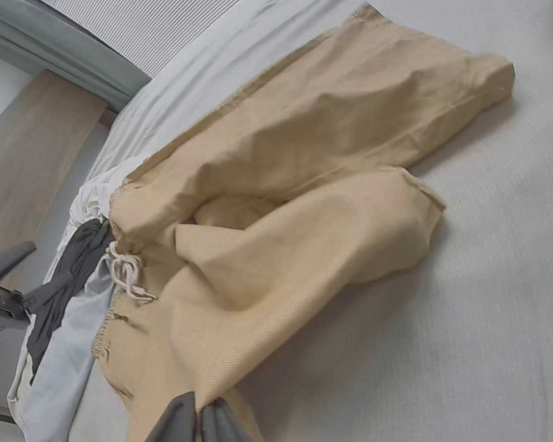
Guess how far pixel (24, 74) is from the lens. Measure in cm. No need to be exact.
~86 centimetres
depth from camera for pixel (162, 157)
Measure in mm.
~399 millimetres
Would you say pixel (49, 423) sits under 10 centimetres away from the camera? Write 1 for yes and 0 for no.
0
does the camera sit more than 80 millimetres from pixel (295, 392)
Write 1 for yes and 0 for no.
1
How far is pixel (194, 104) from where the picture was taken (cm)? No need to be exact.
~48 centimetres
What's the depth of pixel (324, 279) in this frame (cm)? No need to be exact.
~10 centimetres
